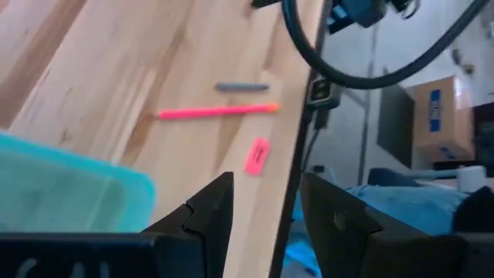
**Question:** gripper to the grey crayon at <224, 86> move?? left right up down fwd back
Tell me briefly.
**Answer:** Go 4.3 cm left, 1.1 cm up and 24.0 cm forward.

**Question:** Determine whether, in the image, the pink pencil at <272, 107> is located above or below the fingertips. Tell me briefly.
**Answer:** The pink pencil at <272, 107> appears above the fingertips in the image.

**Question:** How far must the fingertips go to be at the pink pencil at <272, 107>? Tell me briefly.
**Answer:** 27.3 cm from the fingertips.

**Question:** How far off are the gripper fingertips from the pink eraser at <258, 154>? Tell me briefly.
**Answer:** 23.8 cm from the fingertips.

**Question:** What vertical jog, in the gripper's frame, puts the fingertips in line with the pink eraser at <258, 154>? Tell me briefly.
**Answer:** It's 8.0 cm down.

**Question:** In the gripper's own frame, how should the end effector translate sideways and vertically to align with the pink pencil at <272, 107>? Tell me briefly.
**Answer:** You'd move 2.4 cm right and 2.5 cm down.

